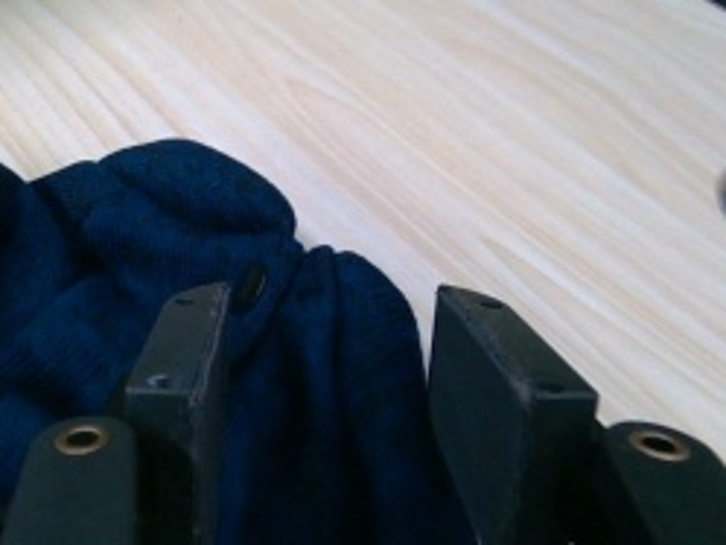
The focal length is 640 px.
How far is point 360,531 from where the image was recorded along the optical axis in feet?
0.482

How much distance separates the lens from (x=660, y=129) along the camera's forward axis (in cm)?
26.4

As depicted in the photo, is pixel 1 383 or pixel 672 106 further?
pixel 672 106

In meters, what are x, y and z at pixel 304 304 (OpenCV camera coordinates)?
(-0.017, 0.009, 0.180)

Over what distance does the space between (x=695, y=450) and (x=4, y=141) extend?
0.230m

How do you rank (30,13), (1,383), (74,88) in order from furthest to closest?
(30,13)
(74,88)
(1,383)

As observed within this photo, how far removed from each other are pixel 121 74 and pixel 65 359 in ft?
0.433

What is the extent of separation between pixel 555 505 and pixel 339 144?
0.583ft

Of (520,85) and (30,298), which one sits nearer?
(30,298)

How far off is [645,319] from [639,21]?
15.6 cm

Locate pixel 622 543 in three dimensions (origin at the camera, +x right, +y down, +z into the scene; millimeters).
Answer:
(24, 26, 63)

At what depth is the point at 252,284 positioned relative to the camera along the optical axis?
18.2 centimetres

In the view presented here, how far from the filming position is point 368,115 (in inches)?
9.72

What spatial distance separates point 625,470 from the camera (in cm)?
6.8

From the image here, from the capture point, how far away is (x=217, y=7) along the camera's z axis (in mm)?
272

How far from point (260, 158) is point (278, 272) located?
61 millimetres

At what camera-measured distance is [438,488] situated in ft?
0.469

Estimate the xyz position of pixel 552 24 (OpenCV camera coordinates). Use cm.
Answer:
(8.0, -10.7, 29.2)

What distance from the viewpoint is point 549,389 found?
0.076m

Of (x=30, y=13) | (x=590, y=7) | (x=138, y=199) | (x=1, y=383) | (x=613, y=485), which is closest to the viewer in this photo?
(x=613, y=485)

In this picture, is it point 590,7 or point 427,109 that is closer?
point 427,109

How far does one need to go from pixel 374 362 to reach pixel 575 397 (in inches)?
3.67

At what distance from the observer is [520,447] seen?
0.076 metres
